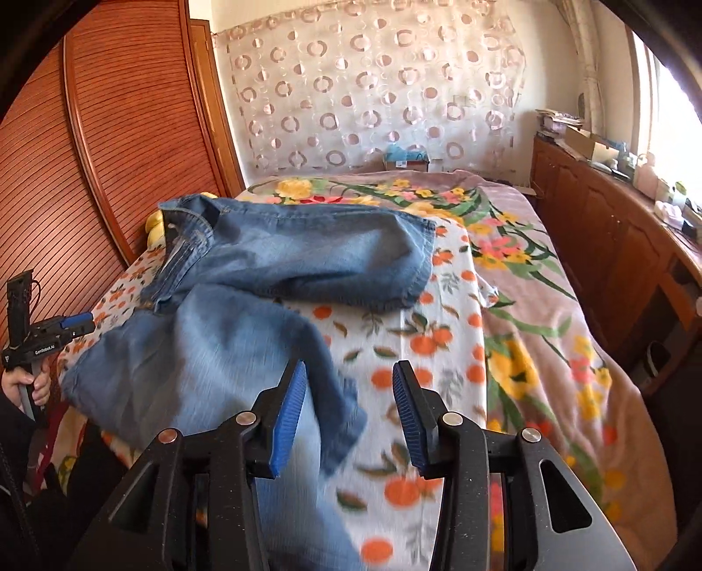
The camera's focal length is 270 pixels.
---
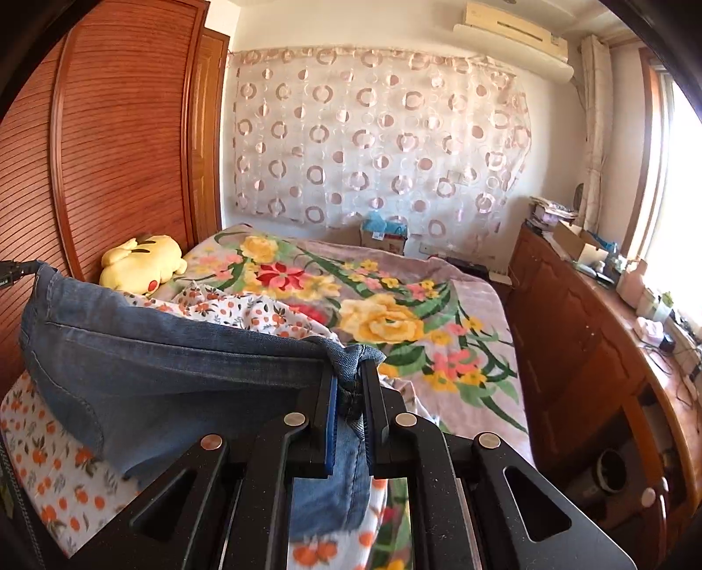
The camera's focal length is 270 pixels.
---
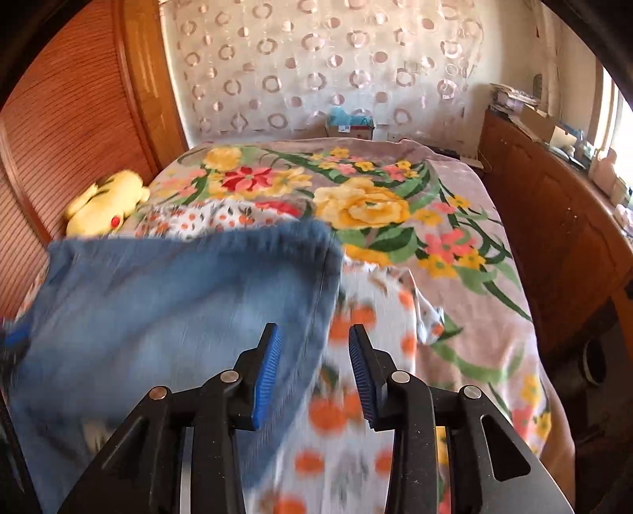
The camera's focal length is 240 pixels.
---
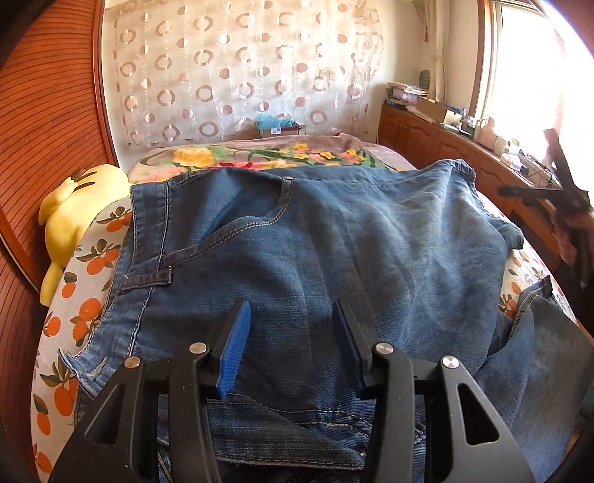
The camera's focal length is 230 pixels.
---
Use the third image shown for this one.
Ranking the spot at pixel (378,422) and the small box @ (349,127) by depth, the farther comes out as the small box @ (349,127).
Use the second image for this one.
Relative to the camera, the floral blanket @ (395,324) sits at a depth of 0.9 meters.
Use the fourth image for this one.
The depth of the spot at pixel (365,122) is 1.7 meters.
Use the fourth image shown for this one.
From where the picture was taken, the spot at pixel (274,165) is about 0.9 meters away.
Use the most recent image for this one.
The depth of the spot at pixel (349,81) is 1.4 meters.
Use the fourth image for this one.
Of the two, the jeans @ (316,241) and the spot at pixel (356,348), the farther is the jeans @ (316,241).
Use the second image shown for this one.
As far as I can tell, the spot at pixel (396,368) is 0.7 meters from the camera.
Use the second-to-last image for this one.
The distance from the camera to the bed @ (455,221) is 0.6 meters.
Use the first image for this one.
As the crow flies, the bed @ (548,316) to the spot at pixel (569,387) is 0.2 meters.
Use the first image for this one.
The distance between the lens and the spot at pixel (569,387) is 0.4 meters.
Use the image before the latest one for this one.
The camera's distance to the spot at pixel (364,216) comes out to 0.7 meters.
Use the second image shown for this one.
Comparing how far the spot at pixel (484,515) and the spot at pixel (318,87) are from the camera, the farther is the spot at pixel (318,87).
